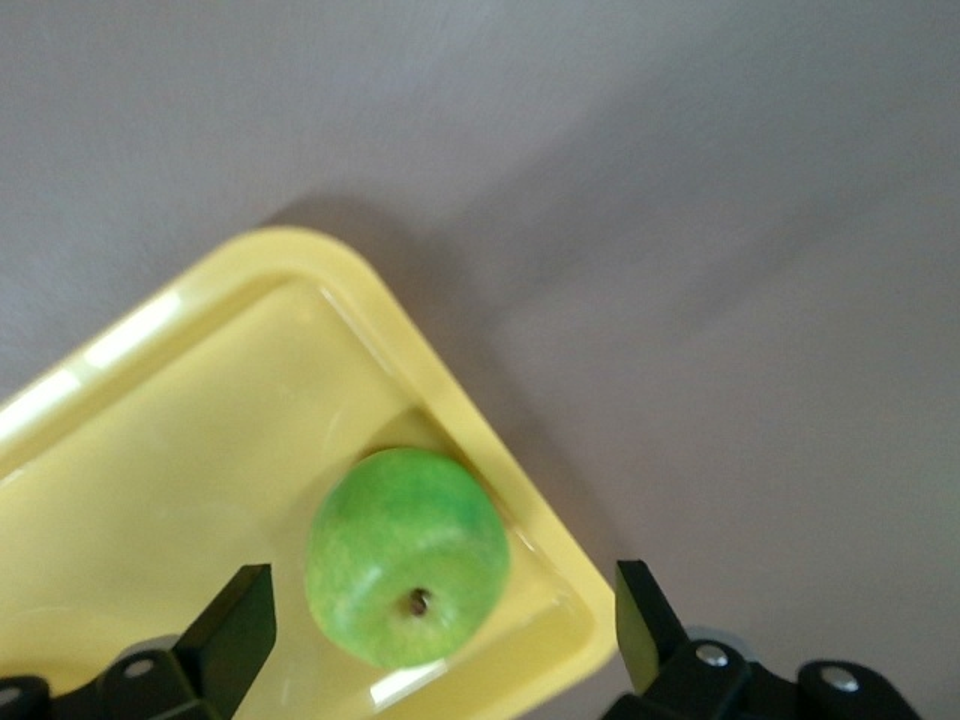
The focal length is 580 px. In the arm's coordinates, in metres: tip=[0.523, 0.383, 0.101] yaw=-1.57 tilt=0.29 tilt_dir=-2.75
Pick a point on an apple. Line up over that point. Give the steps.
Apple: pixel (408, 554)
Spot straight below the gripper: (430, 413)
Gap right in the image ~ -0.012 m
Gap up in the image ~ -0.024 m
Image right, in the arm's axes = (cos(yaw), sin(yaw)) = (cos(-1.57), sin(-1.57)) = (0.001, -1.000)
Image up, in the arm's axes = (-sin(yaw), cos(yaw)) = (1.000, 0.001)
Move = gap right * image right + gap up * image up = -0.012 * (0.001, -1.000) + (-0.024) * (1.000, 0.001) = (-0.024, 0.012) m
New position = tip + move = (0.523, 0.383) + (-0.024, 0.012) = (0.499, 0.395) m
Length of the move = sqrt((-0.024)**2 + 0.012**2) = 0.027 m
Already lined up (within 0.02 m)? 0.027 >= 0.02, so no
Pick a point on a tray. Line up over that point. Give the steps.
Tray: pixel (165, 465)
Spot straight below the gripper: (430, 413)
Gap right in the image ~ -0.115 m
Gap up in the image ~ -0.017 m
Image right, in the arm's axes = (cos(yaw), sin(yaw)) = (cos(-1.57), sin(-1.57)) = (0.001, -1.000)
Image up, in the arm's axes = (-sin(yaw), cos(yaw)) = (1.000, 0.001)
Move = gap right * image right + gap up * image up = -0.115 * (0.001, -1.000) + (-0.017) * (1.000, 0.001) = (-0.017, 0.115) m
New position = tip + move = (0.523, 0.383) + (-0.017, 0.115) = (0.506, 0.498) m
Length of the move = sqrt((-0.017)**2 + 0.115**2) = 0.116 m
Already lined up (within 0.02 m)? 0.116 >= 0.02, so no
